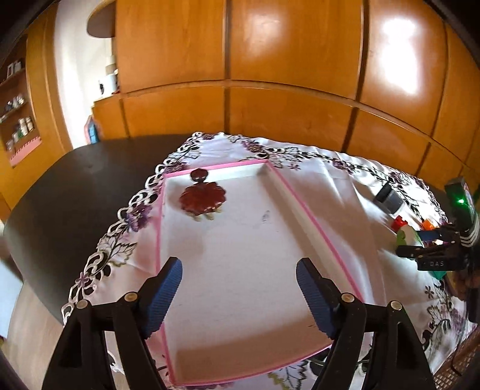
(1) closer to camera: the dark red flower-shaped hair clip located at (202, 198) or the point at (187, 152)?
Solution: Should be the dark red flower-shaped hair clip located at (202, 198).
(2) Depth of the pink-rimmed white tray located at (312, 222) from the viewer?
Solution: 21.8 cm, roughly.
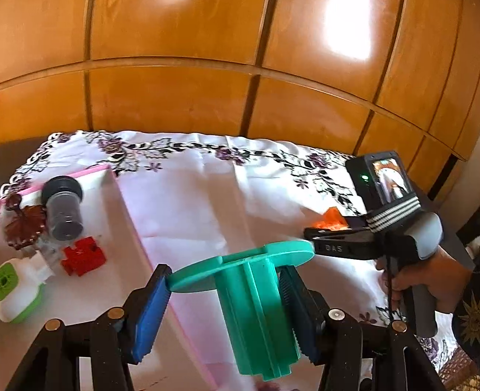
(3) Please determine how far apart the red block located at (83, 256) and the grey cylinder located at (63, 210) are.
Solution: Approximately 5.5 cm.
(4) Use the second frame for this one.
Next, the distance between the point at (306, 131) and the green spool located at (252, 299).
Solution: Estimated: 56.4 cm.
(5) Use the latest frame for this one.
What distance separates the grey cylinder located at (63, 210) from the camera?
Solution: It's 18.2 cm away.
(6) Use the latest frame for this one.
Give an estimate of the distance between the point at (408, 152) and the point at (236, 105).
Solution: Just about 72.1 cm.
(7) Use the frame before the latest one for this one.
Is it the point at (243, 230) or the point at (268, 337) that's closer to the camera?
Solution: The point at (268, 337) is closest.
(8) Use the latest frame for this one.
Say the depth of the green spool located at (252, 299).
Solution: Depth: 9.1 cm.
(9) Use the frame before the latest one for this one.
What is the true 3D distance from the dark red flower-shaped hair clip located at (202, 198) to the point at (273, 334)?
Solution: 18.2 cm
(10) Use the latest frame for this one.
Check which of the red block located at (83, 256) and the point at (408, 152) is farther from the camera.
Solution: The point at (408, 152) is deeper.
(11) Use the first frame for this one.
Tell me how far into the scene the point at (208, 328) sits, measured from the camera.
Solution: Approximately 14.8 cm.
